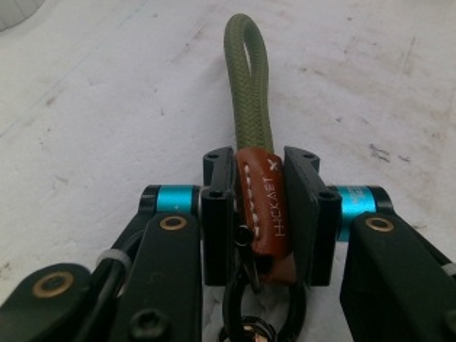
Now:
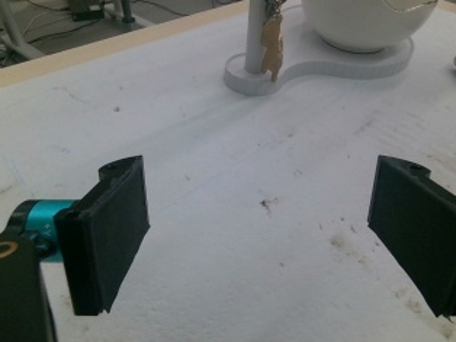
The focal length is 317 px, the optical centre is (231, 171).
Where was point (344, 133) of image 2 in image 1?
[155, 65]
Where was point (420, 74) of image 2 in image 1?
out of view
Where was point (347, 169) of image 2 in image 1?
[159, 142]
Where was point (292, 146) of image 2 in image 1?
[53, 123]
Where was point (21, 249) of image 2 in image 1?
on the gripper
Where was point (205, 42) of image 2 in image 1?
out of view
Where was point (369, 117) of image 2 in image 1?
[200, 21]
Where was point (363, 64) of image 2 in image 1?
out of view
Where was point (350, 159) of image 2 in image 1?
[165, 117]
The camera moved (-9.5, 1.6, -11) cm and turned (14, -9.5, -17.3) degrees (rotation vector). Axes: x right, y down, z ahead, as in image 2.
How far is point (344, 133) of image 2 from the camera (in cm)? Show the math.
In image 1: (155, 65)
Lens distortion: small
With the camera's turn undone = (155, 65) rotated by (-14, 9.5, 17.3) degrees = (232, 138)
Disparity in x = 232 - 344 = -112 px
Pixels from centre = 232 - 231 = 1 px
Depth = (focal length × move right - pixels from centre × move ahead) / disparity = (317 × (-9.5) - 1 × (-11)) / (-112) = (-3011.5 - (-11)) / (-112) = -3000.5 / (-112) = 26.8 cm
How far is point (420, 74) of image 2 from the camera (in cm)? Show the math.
In image 1: out of view, so can't triangulate
Depth by eye ≈ 34.3 cm
